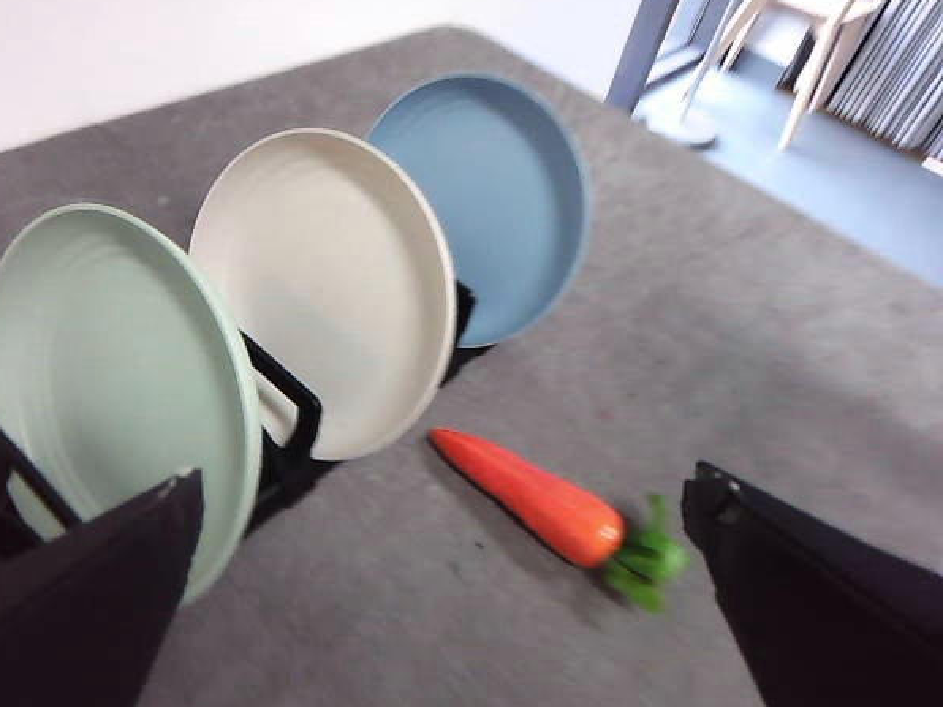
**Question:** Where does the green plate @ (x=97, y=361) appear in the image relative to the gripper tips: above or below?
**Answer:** Above

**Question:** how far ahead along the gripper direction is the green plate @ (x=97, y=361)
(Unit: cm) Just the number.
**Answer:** 25.1

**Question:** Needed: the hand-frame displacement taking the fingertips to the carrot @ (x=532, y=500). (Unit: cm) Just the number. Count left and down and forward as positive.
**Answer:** -5.3, +18.0, +27.6

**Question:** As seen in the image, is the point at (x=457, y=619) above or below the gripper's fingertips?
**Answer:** Below

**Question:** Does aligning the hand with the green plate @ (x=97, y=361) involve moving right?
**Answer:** Nope

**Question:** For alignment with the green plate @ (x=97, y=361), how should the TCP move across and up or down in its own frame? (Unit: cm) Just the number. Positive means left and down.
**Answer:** +19.1, +7.5

